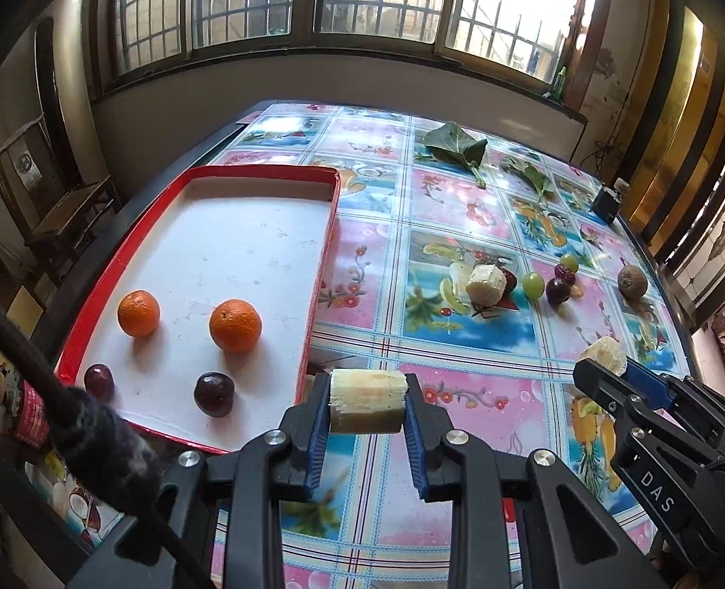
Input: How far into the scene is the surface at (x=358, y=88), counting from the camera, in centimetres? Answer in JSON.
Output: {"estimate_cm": 104.1}
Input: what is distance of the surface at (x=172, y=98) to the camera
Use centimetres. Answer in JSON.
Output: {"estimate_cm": 101.1}
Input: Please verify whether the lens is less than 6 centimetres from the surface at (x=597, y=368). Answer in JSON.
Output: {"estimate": false}
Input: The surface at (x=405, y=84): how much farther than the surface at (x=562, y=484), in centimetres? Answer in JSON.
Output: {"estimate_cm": 96.1}
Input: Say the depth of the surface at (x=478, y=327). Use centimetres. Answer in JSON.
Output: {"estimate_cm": 23.0}
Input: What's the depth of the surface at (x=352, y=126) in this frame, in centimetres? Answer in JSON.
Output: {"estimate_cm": 46.6}
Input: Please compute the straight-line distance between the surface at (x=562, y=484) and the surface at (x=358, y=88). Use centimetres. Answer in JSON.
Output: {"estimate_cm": 136.8}
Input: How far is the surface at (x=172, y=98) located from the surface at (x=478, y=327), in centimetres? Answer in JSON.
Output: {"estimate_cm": 168.4}
